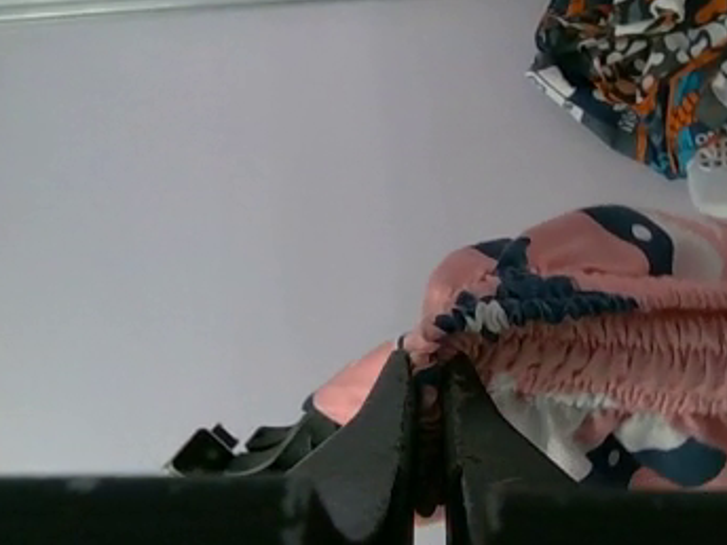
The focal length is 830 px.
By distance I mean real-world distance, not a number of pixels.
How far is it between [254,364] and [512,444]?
0.925 meters

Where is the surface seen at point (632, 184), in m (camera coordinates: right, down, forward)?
(0.339, -0.106, 1.007)

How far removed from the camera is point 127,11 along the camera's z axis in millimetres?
1017

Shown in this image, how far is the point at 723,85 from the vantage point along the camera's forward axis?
895mm

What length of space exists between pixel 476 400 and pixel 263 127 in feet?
3.101

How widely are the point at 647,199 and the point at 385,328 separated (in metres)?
0.371

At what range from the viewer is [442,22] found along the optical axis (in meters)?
1.026

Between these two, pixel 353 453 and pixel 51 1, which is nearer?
pixel 353 453

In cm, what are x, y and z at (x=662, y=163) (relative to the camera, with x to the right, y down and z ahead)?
(36.8, -13.0, 98.0)

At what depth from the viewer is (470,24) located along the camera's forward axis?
1027 millimetres

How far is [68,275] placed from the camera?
1.012 metres

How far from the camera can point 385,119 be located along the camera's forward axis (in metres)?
1.011

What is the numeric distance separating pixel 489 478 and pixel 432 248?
0.925 m

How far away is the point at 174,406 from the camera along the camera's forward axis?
99.3cm

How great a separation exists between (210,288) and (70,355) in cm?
18.4

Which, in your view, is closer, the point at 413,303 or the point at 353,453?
the point at 353,453

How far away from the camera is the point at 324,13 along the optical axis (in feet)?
3.353

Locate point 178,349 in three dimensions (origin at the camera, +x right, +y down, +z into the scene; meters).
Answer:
(-0.224, 0.097, 0.998)

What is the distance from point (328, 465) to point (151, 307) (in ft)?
3.149

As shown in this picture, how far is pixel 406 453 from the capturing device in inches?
3.27
